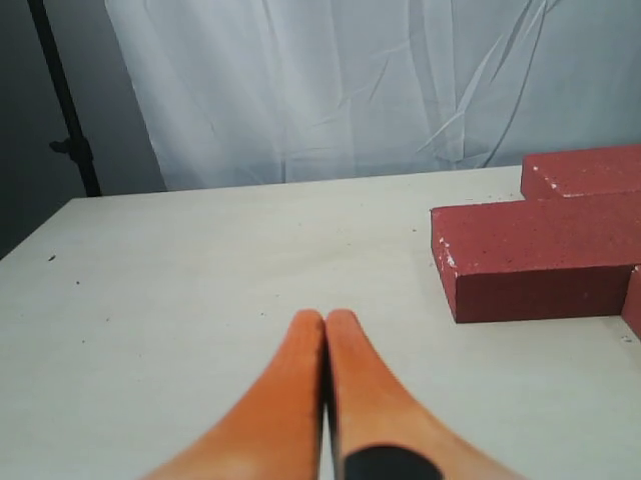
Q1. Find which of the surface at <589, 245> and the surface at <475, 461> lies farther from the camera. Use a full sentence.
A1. Measured from the camera, the farther of the surface at <589, 245> and the surface at <475, 461> is the surface at <589, 245>.

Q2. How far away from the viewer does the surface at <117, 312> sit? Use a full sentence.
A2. The estimated depth of the surface at <117, 312> from the camera is 46.9 cm.

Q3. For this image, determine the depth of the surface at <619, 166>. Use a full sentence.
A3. By my estimate, the surface at <619, 166> is 53.4 cm from the camera.

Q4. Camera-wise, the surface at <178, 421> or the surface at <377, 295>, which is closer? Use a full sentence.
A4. Out of the surface at <178, 421> and the surface at <377, 295>, closest to the camera is the surface at <178, 421>.

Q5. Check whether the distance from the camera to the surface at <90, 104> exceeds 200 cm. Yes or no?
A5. no

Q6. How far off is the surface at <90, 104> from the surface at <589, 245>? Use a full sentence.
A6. Measured in 3D, the distance from the surface at <589, 245> to the surface at <90, 104> is 65.9 cm.

